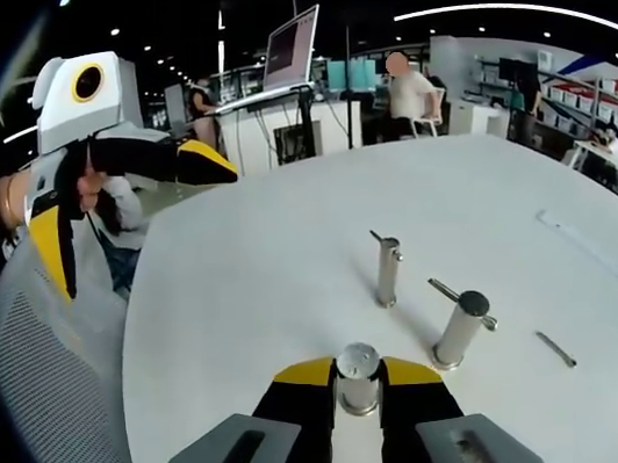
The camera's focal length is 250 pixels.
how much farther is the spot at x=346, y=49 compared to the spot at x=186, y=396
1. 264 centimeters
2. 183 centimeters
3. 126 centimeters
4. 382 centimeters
3. 126 centimeters
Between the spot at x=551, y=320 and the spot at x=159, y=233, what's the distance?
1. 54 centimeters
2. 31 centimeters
1. 54 centimeters
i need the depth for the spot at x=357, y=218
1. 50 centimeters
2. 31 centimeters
2. 31 centimeters
